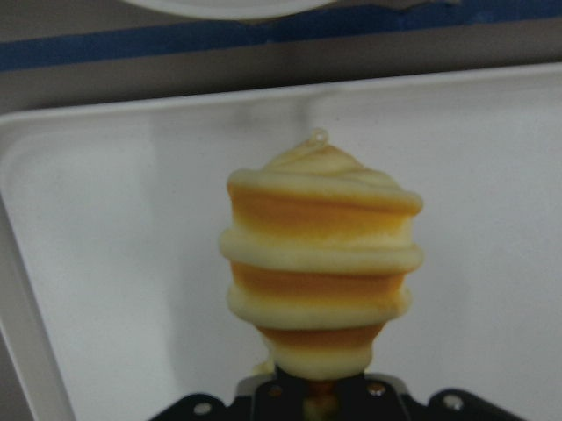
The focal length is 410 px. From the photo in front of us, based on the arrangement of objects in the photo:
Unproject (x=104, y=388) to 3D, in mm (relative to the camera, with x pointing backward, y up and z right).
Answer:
(-198, -89, -89)

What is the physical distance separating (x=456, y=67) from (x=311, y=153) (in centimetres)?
7.4

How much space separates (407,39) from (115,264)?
14.9cm

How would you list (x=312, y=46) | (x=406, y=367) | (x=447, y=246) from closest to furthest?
1. (x=312, y=46)
2. (x=447, y=246)
3. (x=406, y=367)

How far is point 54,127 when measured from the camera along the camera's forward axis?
15.6cm

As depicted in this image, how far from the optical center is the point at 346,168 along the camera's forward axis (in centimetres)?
11.9

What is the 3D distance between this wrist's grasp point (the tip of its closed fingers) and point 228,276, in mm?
51

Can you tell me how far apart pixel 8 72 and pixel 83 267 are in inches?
3.24

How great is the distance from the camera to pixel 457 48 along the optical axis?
0.15 m

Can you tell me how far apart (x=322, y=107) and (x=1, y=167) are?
0.423ft

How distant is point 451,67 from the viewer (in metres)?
0.15

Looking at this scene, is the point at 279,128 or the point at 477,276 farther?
the point at 477,276

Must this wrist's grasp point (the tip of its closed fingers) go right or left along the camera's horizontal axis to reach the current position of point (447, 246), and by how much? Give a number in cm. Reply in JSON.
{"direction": "right", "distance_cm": 5.8}

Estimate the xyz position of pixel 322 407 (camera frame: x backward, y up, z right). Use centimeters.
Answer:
(-11.1, -5.5, 1.0)

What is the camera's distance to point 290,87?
151 millimetres

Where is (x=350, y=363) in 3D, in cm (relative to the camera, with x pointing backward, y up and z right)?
(-11.3, -4.3, 1.8)

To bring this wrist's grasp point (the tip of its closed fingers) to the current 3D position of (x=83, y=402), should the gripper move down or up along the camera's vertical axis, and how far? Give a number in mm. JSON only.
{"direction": "down", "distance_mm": 37}

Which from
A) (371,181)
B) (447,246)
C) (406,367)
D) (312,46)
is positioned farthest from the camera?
(406,367)

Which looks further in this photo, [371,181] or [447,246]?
[447,246]

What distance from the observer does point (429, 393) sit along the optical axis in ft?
0.66

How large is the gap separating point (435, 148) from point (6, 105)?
16.7 centimetres

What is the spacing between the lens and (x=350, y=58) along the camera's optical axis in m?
0.15

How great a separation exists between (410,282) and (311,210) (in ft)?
0.31

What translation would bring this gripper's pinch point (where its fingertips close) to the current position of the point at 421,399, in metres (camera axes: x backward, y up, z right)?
(-0.042, -0.036, 0.056)

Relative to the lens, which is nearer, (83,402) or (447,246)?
(447,246)

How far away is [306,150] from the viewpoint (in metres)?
0.12

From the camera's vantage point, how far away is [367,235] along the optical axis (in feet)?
0.36
